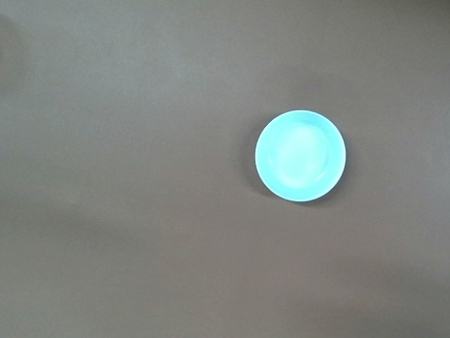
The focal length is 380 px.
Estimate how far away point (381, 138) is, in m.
0.530
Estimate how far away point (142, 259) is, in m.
0.572
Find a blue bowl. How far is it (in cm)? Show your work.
Pixel: (299, 149)
Endpoints: (255, 155), (345, 155)
Size in the image = 345 - 255 = 90 px
Actual size ≈ 12.0 cm
Depth = focal length · actual size / size in the image = 380 · 12.0 / 90 = 50.7 cm
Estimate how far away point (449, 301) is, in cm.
56.4
